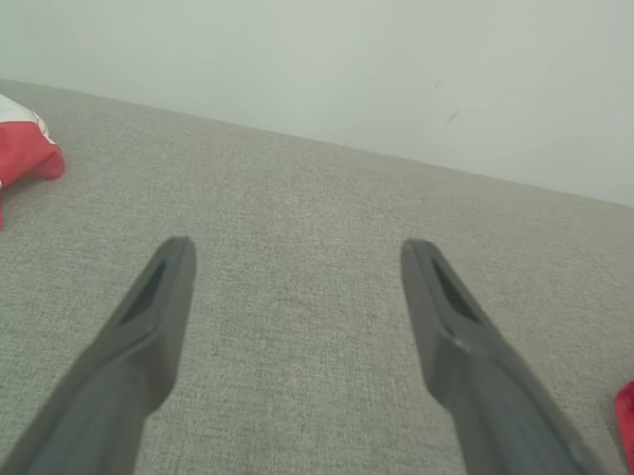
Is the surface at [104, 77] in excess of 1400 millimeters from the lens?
no

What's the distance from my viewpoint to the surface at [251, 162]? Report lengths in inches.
15.4

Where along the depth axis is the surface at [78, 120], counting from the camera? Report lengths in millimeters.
392

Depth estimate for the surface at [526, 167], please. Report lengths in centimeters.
71.4

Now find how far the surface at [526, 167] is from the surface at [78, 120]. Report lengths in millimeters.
570

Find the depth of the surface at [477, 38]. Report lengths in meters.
0.621

